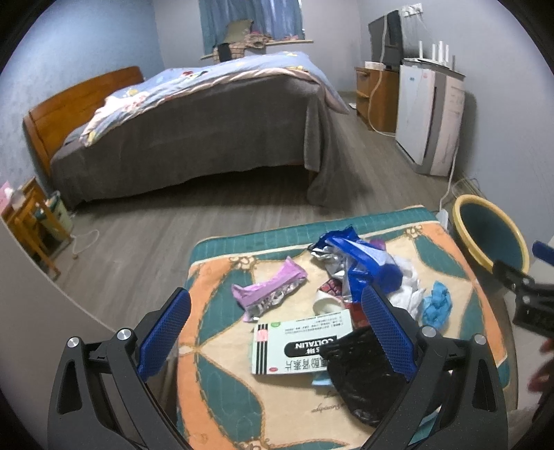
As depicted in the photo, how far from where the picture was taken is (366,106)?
1356 millimetres

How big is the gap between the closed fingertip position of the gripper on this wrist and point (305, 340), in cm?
14.1

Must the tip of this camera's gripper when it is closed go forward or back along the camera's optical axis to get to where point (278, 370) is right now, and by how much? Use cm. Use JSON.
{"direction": "forward", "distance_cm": 8.0}

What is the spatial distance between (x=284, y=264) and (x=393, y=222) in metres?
0.230

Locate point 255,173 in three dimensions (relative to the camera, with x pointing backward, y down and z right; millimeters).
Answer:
(-1049, -277, -111)

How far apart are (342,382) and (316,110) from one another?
27.68 inches

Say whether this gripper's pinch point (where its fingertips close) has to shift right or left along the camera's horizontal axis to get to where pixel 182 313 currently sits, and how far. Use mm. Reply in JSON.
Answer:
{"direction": "left", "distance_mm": 48}

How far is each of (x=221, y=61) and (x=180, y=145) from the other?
256.6cm

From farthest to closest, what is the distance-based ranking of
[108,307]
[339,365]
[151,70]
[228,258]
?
1. [151,70]
2. [108,307]
3. [228,258]
4. [339,365]

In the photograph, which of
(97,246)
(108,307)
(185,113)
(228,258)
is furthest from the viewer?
(97,246)

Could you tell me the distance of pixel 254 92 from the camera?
24.68 inches

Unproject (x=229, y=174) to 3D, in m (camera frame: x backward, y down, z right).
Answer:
(-1.075, -0.284, -0.253)

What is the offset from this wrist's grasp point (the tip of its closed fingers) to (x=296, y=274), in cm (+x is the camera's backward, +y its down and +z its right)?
(-19.0, 3.5, 2.9)

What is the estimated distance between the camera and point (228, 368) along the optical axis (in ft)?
0.778

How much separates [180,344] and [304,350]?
0.604 ft

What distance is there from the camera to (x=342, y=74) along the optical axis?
2413 mm

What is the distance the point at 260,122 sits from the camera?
0.682 metres

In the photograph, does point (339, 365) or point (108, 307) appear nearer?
point (339, 365)

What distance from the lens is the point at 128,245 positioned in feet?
2.534

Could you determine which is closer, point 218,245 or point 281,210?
point 218,245

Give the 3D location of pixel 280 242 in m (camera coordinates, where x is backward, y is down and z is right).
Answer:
(-0.380, 0.025, 0.005)

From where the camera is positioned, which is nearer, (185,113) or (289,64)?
(289,64)

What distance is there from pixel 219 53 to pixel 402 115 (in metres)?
2.714

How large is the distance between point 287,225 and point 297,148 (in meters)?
0.277

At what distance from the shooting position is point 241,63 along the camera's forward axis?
2.156 feet

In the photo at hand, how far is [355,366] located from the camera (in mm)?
171

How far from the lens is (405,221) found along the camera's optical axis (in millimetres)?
374
